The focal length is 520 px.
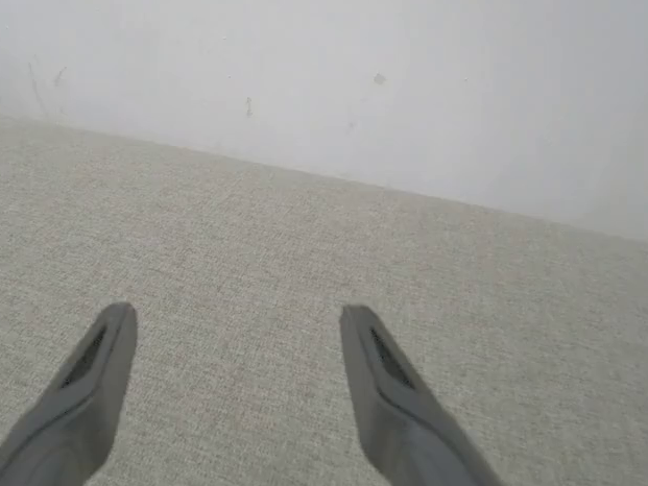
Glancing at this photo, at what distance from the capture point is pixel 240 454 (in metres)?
0.164

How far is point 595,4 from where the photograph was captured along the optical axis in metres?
0.441

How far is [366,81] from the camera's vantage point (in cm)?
50.6

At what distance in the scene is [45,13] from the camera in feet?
1.719

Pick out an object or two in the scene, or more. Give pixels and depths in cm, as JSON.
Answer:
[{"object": "white wall", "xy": [411, 35], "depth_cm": 47.8}]

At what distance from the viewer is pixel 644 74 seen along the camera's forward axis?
462 mm

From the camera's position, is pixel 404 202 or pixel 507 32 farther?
pixel 507 32

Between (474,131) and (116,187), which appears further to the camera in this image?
(474,131)

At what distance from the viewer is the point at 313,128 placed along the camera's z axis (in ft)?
1.772

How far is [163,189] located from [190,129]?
0.270 metres

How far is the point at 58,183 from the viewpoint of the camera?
0.989ft

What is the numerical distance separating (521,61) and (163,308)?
396 millimetres

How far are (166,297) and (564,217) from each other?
44.0cm

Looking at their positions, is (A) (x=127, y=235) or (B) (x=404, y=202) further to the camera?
(B) (x=404, y=202)

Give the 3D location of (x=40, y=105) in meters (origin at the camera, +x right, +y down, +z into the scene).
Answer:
(-0.346, -0.169, 0.586)

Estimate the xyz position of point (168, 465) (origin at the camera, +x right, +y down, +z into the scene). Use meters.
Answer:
(-0.049, 0.071, 0.156)

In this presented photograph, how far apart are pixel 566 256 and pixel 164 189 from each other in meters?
0.245

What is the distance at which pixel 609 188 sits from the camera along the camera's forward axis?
1.695 ft
